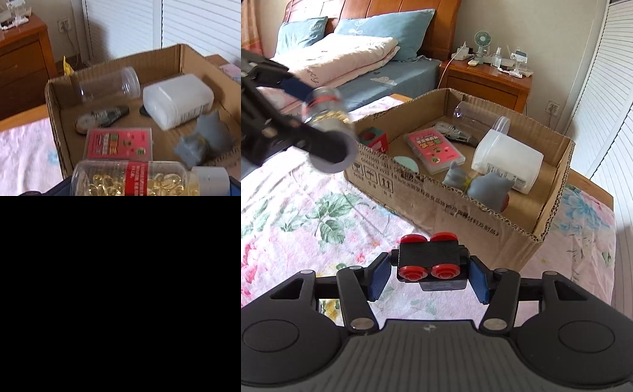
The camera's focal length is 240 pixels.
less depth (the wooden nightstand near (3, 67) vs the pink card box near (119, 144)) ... the pink card box
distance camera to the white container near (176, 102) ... 0.302 m
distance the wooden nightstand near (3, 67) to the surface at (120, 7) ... 0.596 m
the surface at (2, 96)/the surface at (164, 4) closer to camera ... the surface at (164, 4)
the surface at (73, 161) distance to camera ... 0.304 m
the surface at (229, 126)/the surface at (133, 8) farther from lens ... the surface at (133, 8)
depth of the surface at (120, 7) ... 1.062 m
